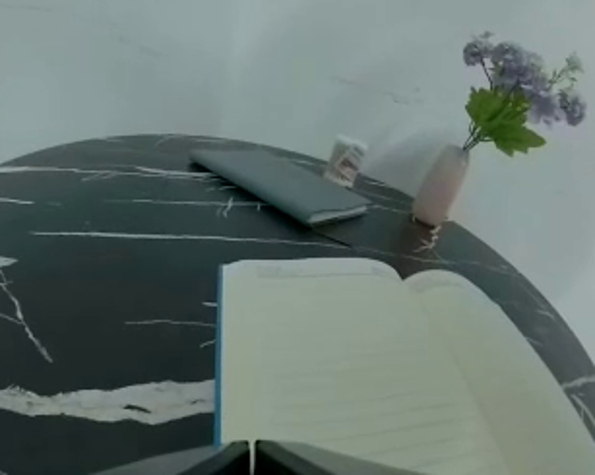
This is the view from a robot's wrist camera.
Measured from the camera, is the spot at (x=268, y=351) farther than the spot at (x=107, y=144)? -> no
How far does the camera sit from the spot at (x=59, y=57)? [cm] -> 32.3 cm
Estimate the distance from the camera to the spot at (x=53, y=99). [cm] -> 34.0 cm
What is the range offset of the spot at (x=502, y=303) behind the spot at (x=119, y=270)? [cm] -> 14.3 cm
I want to know how far the spot at (x=78, y=301) is from the camera. [cm] -> 13.8 cm
Please compute the straight-line distance between the spot at (x=107, y=144) and the spot at (x=502, y=303). [cm] -> 59.4 cm
Tell me the distance between the spot at (x=268, y=351) and the spot at (x=119, y=270). [cm] -> 11.3 cm
